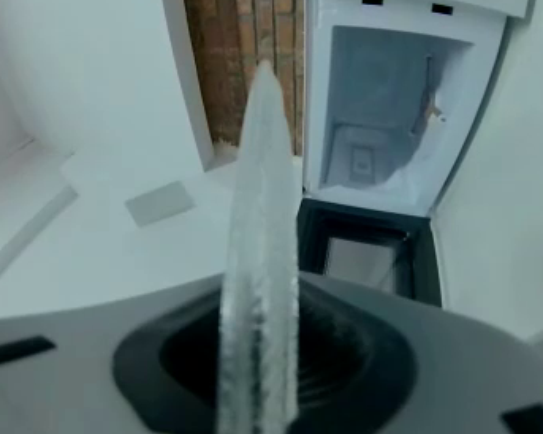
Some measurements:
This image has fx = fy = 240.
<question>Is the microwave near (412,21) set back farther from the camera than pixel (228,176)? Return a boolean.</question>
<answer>False</answer>
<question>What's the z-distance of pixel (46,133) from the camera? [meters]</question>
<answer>1.046 meters</answer>
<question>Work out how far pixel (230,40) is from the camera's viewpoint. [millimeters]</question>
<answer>564 millimeters</answer>
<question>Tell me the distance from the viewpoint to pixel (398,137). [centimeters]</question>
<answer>51.7 centimeters</answer>
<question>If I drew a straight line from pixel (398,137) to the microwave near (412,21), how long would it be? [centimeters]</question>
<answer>37.0 centimeters</answer>
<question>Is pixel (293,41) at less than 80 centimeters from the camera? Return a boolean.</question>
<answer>True</answer>
